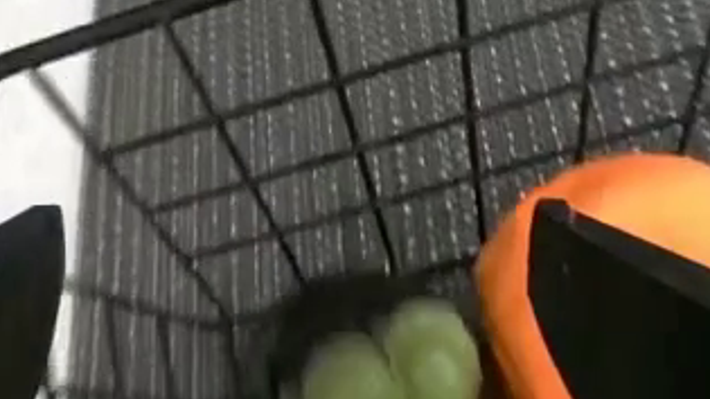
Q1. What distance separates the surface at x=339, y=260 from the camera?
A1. 24.3cm

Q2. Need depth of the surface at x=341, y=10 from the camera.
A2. 27.2cm

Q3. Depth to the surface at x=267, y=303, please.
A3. 24.1cm

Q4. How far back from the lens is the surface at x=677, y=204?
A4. 17.6cm

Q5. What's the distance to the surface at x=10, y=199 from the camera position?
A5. 26.7cm

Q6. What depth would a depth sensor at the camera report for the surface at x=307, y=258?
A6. 24.4cm

